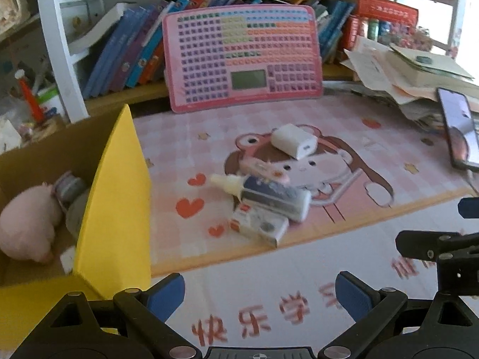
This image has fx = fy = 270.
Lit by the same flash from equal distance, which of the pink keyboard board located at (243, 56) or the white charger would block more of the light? The pink keyboard board
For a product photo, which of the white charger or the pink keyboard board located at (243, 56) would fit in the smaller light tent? The white charger
